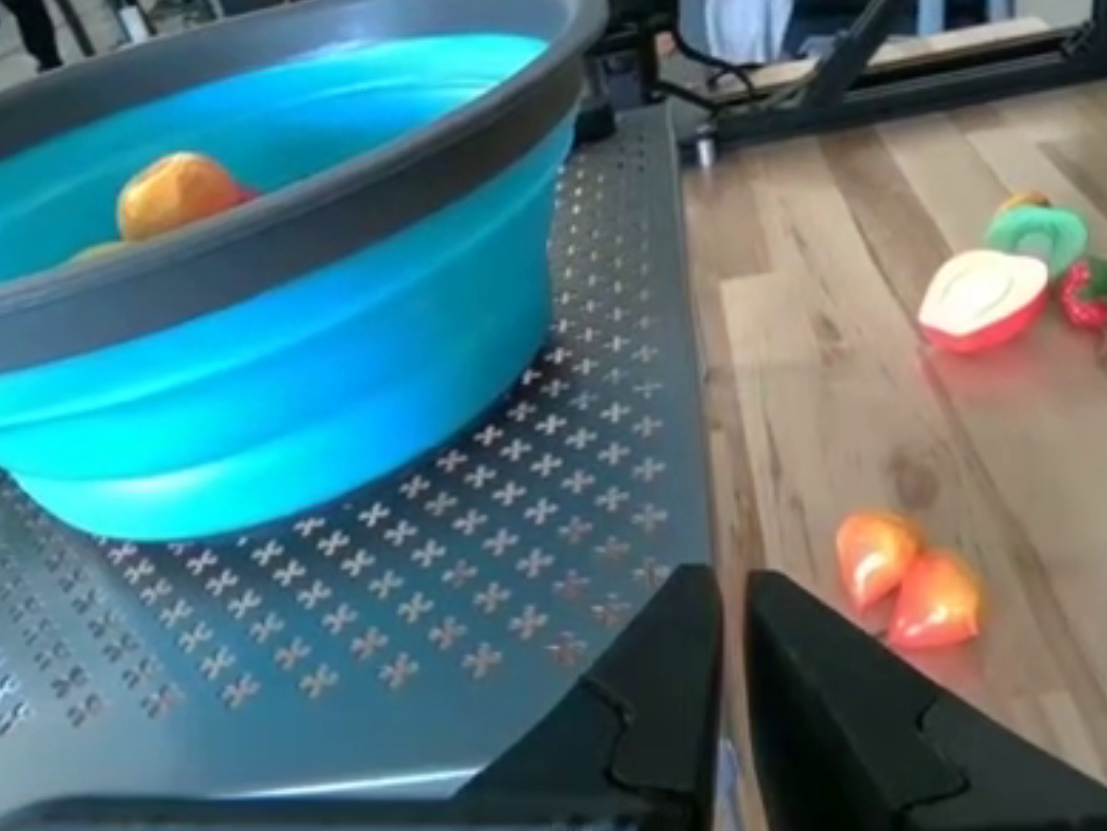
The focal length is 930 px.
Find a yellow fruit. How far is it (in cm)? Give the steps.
Pixel: (186, 189)
Endpoints: (116, 212), (226, 172)
Span in pixels = √((226 − 116)² + (212 − 172)²) = 117 px
True span ≈ 2.8 cm
Depth = focal length × true span / span in pixels = 930 × 2.8 / 117 = 22.3 cm
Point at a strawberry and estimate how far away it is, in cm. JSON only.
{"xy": [1102, 283], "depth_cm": 43.1}
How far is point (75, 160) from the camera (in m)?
0.27
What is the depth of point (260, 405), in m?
0.17
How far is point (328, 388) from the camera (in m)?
0.18
